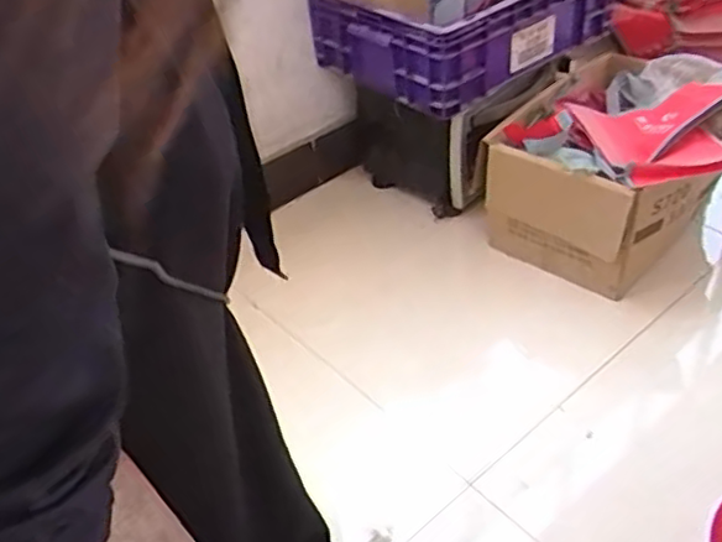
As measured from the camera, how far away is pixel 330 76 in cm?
158.3

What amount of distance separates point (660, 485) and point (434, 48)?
81.0 centimetres

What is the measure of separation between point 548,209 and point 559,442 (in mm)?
425

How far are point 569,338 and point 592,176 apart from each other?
0.34 meters

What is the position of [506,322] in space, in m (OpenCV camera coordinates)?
(0.296, 0.104, 1.490)

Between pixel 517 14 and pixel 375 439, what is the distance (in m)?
0.85

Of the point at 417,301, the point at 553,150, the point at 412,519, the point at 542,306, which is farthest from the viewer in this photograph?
the point at 417,301

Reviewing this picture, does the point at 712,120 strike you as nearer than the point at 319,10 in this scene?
Yes

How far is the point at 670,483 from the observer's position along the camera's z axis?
1069 millimetres

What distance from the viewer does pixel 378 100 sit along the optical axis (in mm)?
1563

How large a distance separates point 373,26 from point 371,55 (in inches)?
2.30

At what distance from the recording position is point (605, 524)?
1.06 meters

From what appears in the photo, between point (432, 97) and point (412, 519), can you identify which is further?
point (432, 97)

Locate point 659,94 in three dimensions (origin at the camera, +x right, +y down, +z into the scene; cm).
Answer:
(60.3, -35.6, 146.8)

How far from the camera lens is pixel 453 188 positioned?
4.993 feet

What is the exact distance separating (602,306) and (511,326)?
7.37 inches

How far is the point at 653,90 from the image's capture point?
148.2 centimetres

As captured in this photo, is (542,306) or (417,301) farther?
(417,301)

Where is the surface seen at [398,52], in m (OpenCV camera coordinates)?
(0.069, -0.400, 1.348)

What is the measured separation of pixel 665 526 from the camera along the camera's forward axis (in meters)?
1.00

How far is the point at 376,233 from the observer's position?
169.7cm

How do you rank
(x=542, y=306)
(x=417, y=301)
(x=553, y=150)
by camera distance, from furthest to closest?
(x=417, y=301) → (x=542, y=306) → (x=553, y=150)

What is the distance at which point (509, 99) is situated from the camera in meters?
1.44
